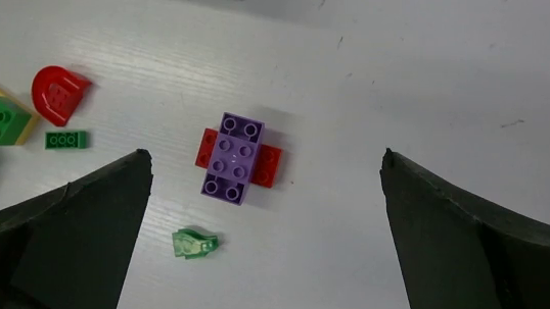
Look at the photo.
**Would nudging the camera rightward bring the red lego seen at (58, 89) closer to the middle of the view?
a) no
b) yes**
a

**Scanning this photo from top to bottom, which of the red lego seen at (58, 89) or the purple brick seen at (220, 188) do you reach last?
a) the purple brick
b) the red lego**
a

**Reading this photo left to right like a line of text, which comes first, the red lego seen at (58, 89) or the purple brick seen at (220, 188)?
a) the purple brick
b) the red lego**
b

